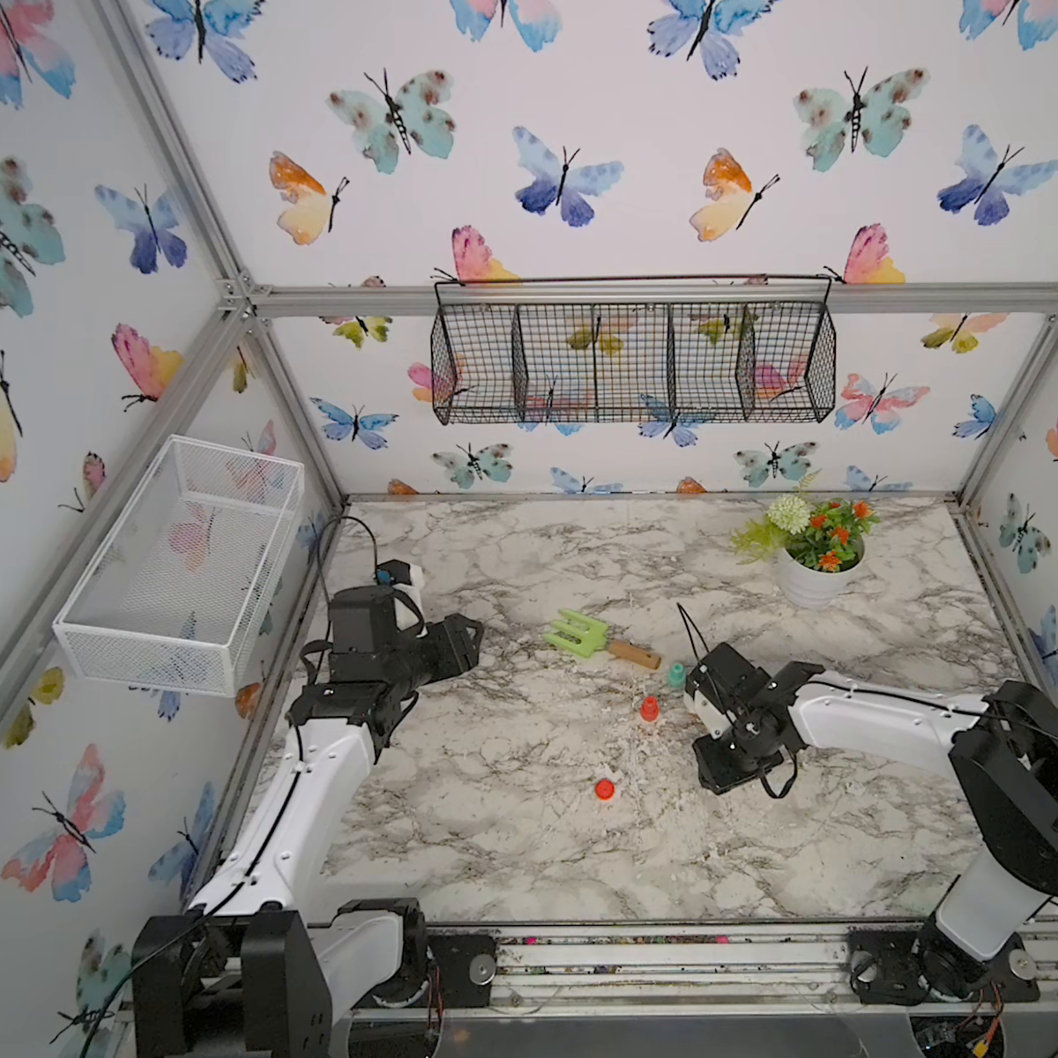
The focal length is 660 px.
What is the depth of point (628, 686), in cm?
99.0
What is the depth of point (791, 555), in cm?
100.0
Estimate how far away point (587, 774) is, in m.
0.907
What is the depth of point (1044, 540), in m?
1.062
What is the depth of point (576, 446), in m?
1.193
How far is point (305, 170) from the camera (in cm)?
84.1
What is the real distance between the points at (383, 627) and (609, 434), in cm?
63.8
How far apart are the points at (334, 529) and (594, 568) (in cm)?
50.8
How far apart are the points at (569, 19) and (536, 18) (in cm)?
3.7
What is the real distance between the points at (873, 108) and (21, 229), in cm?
92.1
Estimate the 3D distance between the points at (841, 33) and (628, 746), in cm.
89.7
